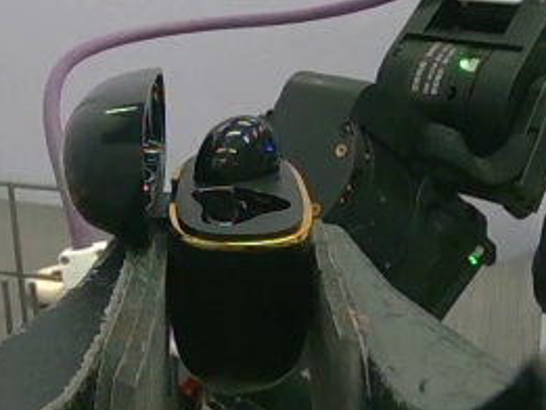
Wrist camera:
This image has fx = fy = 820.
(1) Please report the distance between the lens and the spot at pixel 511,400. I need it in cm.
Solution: 4 centimetres.
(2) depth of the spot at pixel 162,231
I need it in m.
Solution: 0.13 metres.
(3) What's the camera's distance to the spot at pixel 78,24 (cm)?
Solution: 93 centimetres.
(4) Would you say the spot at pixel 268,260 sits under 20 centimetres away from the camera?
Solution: Yes.
